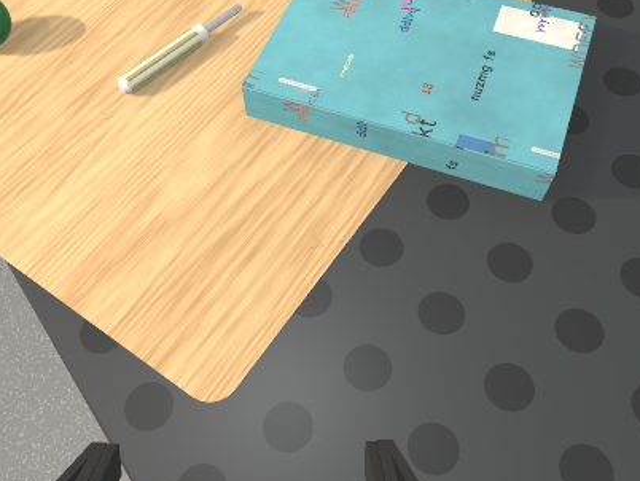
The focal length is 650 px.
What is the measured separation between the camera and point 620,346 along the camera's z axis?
1.186 feet

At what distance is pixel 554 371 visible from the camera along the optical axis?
35.5cm

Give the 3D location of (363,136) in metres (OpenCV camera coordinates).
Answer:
(0.028, -0.067, 0.419)

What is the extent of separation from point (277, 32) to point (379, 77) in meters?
0.079

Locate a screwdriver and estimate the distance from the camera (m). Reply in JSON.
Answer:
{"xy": [171, 53], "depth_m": 0.460}

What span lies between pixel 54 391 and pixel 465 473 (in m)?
0.953

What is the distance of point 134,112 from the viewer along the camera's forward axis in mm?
450

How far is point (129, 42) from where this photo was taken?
48.4 cm

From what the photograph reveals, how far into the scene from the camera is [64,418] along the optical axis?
1086mm

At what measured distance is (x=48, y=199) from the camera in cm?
41.5

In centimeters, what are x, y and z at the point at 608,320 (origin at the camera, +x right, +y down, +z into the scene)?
(16.2, 4.5, 36.9)

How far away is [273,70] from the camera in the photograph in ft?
1.404

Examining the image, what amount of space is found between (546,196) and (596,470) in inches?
6.46

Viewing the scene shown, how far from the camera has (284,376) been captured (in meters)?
0.356

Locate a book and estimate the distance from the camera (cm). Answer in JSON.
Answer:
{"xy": [424, 74], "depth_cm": 42.4}

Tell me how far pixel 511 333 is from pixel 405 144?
0.434ft
